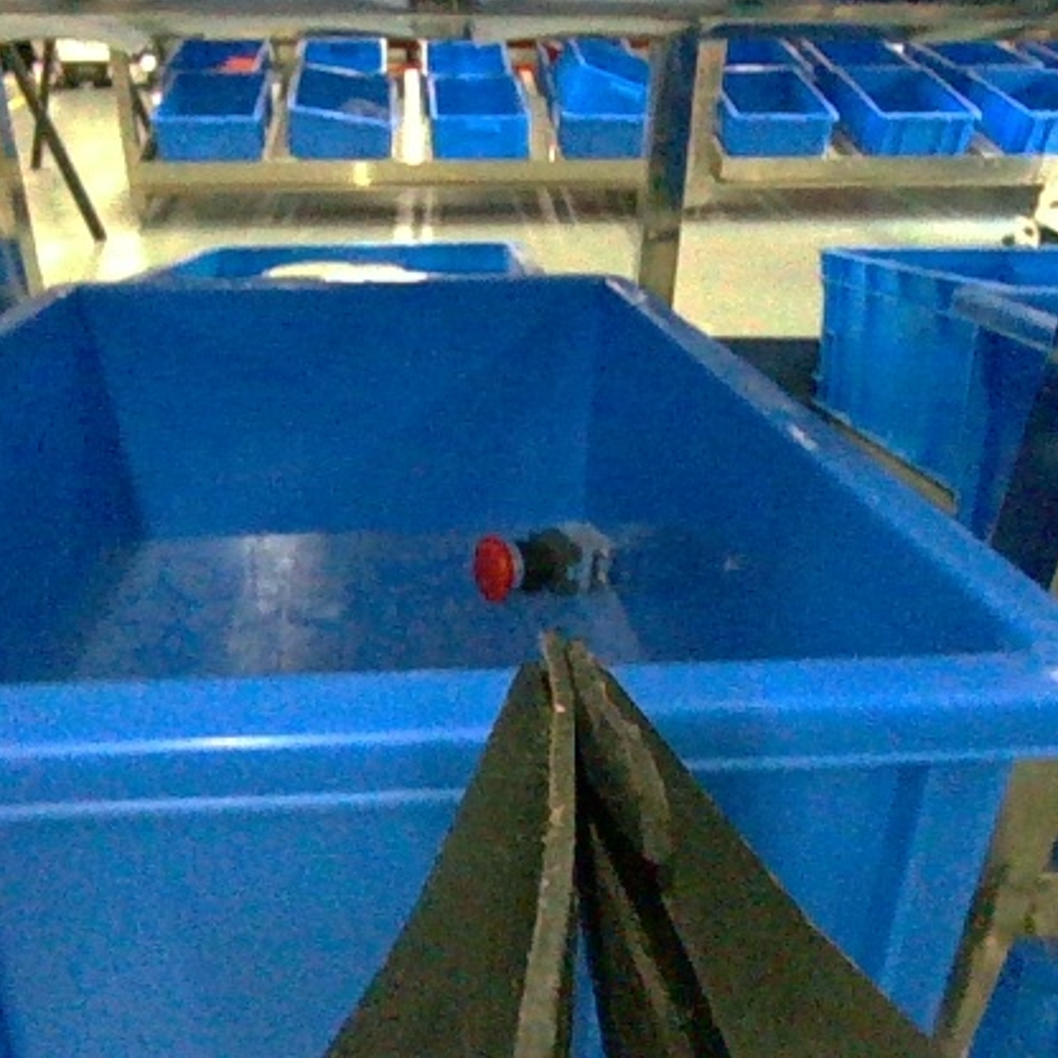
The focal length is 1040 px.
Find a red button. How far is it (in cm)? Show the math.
Location: (499, 568)
Edges: (497, 537), (497, 601)
Span in the image = 601 - 537 = 64 px
Physical span ≈ 3.6 cm
Distance from the camera = focal length × physical span / span in the image = 1040 × 3.6 / 64 = 58.5 cm
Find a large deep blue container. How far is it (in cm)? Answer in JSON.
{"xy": [893, 359], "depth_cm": 91.1}
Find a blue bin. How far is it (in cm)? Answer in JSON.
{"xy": [92, 764], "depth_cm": 18.1}
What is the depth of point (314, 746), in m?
0.182
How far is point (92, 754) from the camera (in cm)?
18.0
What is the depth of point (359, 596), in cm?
61.1
